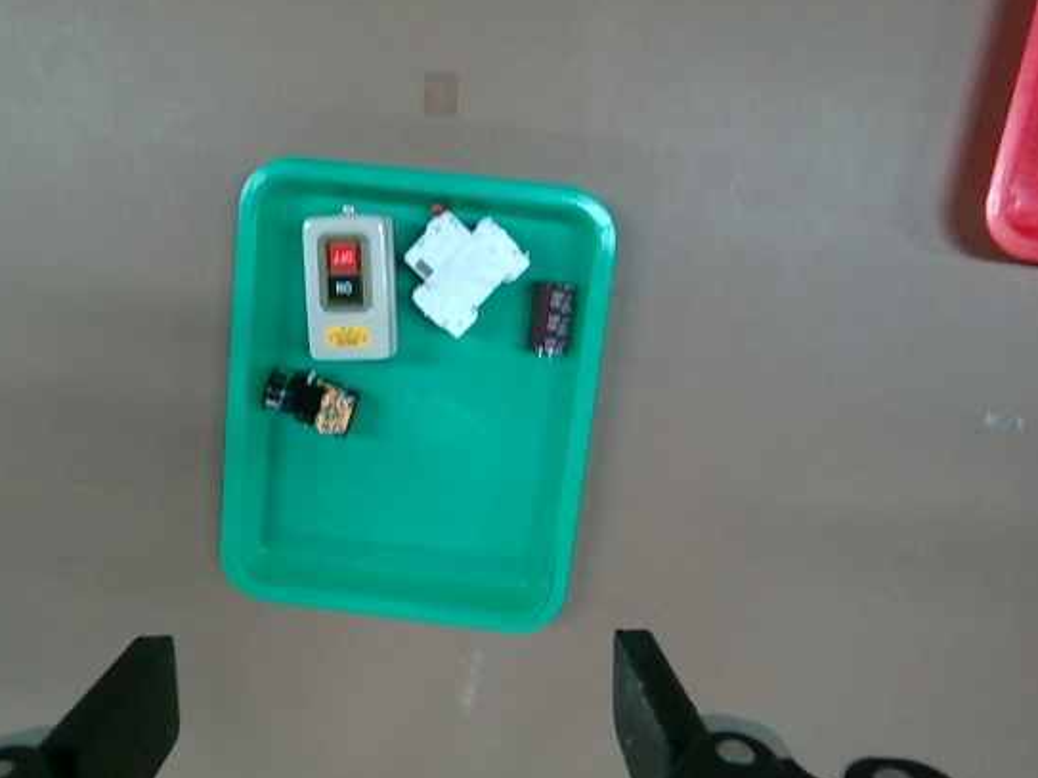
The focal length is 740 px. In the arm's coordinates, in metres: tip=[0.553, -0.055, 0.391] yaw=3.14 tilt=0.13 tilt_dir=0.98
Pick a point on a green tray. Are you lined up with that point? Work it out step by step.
Green tray: pixel (402, 530)
Spot straight below the gripper: (468, 347)
Offset right in the picture ≈ -0.054 m
Offset up in the picture ≈ -0.145 m
Picture right, in the arm's axes = (cos(yaw), sin(yaw)) = (cos(3.14), sin(3.14)) = (-1.000, 0.002)
Picture up, in the arm's axes = (-sin(yaw), cos(yaw)) = (-0.002, -1.000)
Move = offset right · picture right + offset up · picture up = -0.054 · (-1.000, 0.002) + (-0.145) · (-0.002, -1.000) = (0.054, 0.145) m
Goal = tip + move = (0.553, -0.055) + (0.054, 0.145) = (0.607, 0.090) m
Distance to move = √(0.054² + 0.145²) = 0.155 m
Lined up (within 0.02 m)? 0.155 ≥ 0.02, so no
